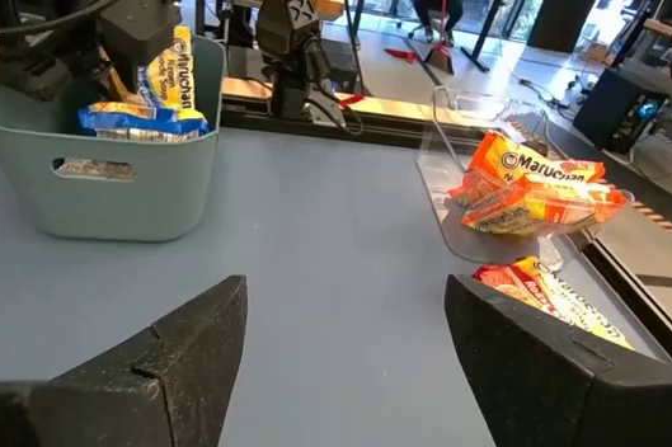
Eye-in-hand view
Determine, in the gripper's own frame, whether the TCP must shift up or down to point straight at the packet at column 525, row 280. It's down in the gripper's frame.
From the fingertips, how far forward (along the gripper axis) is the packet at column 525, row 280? It's 25.2 cm.
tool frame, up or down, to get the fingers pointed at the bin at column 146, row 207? Move the gripper down.
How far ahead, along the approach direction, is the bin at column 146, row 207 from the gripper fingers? About 24.0 cm along the axis.
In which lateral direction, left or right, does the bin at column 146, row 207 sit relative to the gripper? Left, no doubt.
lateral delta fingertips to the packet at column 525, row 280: Probably 18.6 cm right.
